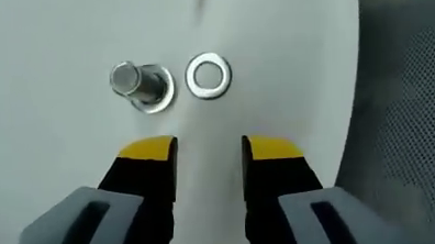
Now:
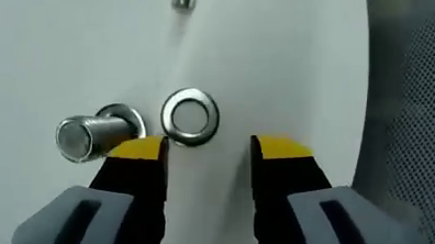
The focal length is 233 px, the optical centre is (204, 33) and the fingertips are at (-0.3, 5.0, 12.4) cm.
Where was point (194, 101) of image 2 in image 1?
[211, 63]
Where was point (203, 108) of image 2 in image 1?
[219, 69]
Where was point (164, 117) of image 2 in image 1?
[187, 76]
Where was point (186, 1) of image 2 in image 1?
out of view
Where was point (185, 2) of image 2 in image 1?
out of view
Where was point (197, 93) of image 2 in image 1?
[213, 57]
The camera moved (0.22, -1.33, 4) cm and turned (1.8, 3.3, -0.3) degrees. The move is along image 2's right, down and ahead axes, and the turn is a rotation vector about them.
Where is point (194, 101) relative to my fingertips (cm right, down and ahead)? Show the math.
Match in image 1: (211, 63)
Lens distortion: small
Without the rotation = (211, 63) rotated by (-1.8, -3.3, 0.3) degrees = (197, 70)
Shift in y = 70 - 101 = -31 px
Pixels from centre = 70 - 33 = 37 px
Depth = (focal length × move down - pixels from centre × move ahead) / shift = (233 × (-1.33) - 37 × 4) / (-31) = (-309.89 - 148) / (-31) = -457.89 / (-31) = 14.8 cm
Right of the camera = (x - centre x) × depth / focal length = (194 - 204) × 14.8 / 233 = -0.6 cm
Down from the camera = (y - centre y) × depth / focal length = (101 - 33) × 14.8 / 233 = 4.3 cm
Offset = (right, down, depth) - fingertips = (-0.6, 4.3, 14.8) - (-0.3, 5.0, 12.4) = (-0.3, -0.7, 2.4) cm
Between the fingers? no
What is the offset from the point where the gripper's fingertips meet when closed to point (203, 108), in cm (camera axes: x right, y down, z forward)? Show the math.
Match in image 1: (219, 69)
Lens distortion: small
Without the rotation = (219, 69) rotated by (-1.8, -3.3, 0.3) degrees = (205, 76)
Shift in y = 76 - 108 = -32 px
Pixels from centre = 76 - 33 = 43 px
Depth = (focal length × move down - pixels from centre × move ahead) / shift = (233 × (-1.33) - 43 × 4) / (-32) = (-309.89 - 172) / (-32) = -481.89 / (-32) = 15.1 cm
Right of the camera = (x - centre x) × depth / focal length = (203 - 204) × 15.1 / 233 = -0.1 cm
Down from the camera = (y - centre y) × depth / focal length = (108 - 33) × 15.1 / 233 = 4.9 cm
Offset = (right, down, depth) - fingertips = (-0.1, 4.9, 15.1) - (-0.3, 5.0, 12.4) = (0.2, -0.1, 2.7) cm
Between the fingers? no
